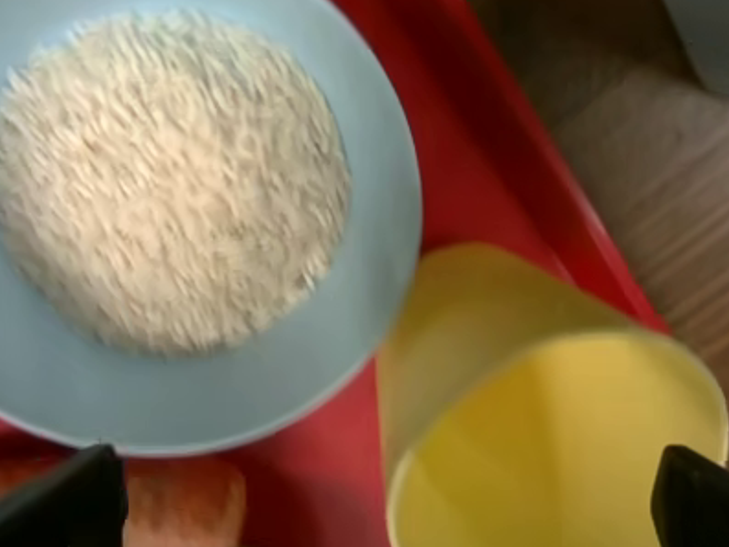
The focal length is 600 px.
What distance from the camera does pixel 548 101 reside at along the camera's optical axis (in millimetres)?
181

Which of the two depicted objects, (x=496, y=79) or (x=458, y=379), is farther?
(x=496, y=79)

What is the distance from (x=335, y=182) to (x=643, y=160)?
10.3 cm

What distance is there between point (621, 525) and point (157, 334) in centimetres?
13.5

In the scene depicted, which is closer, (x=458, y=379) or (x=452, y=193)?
(x=458, y=379)

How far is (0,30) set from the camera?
139 mm

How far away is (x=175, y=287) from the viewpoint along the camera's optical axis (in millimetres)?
171

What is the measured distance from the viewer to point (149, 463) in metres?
0.184

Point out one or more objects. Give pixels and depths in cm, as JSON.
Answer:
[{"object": "small yellow cup", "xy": [559, 428], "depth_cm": 17.8}]

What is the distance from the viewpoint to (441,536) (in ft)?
0.489

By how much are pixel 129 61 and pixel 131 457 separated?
0.380 feet

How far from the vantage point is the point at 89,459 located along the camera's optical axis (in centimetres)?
8.9

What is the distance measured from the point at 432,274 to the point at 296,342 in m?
0.044

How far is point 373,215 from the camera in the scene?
160 millimetres

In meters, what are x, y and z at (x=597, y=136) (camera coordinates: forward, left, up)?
(0.187, -0.075, 0.044)

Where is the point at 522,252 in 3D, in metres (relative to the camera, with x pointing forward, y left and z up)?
(0.196, -0.053, 0.007)

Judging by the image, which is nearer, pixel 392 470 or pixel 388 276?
pixel 392 470

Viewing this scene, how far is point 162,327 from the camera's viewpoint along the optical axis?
0.572 ft
